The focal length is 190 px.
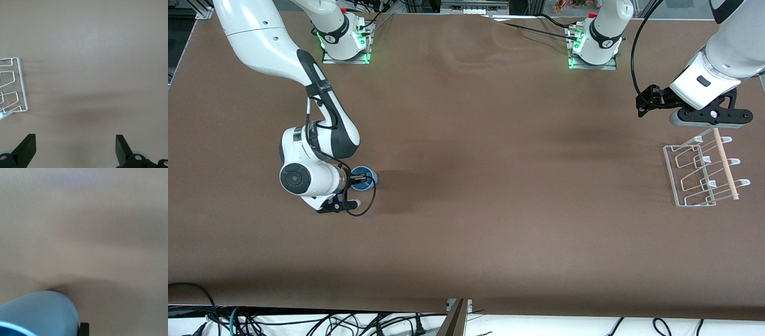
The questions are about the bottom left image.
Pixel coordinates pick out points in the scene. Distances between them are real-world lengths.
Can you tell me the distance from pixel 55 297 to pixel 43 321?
0.057 m

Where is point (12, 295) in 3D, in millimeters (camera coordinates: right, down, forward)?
(-78, 48, 207)

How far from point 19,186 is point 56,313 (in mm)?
114

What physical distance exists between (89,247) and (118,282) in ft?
0.155

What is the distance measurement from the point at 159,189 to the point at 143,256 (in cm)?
6.1

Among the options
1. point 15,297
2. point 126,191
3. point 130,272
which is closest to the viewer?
point 126,191

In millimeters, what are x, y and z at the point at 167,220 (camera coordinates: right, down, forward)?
(75, -28, 169)

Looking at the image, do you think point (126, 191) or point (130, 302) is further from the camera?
point (130, 302)

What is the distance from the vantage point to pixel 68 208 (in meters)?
0.174

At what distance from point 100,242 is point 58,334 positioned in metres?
0.096

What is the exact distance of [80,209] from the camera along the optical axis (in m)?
0.173

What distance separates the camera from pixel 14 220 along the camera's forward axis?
181 millimetres

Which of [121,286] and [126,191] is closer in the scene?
[126,191]

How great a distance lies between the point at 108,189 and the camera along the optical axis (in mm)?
166

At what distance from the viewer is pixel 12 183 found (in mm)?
171

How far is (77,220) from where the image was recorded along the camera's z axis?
0.577ft

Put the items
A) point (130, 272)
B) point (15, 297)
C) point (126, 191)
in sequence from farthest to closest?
1. point (15, 297)
2. point (130, 272)
3. point (126, 191)

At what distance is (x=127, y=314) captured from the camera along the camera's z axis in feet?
0.667

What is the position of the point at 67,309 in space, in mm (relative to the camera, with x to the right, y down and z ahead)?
(-14, 49, 158)

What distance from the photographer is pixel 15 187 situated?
0.172 m

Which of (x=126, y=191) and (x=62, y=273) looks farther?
(x=62, y=273)

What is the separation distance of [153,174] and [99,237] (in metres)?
0.069

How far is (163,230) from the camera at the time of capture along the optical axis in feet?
0.564
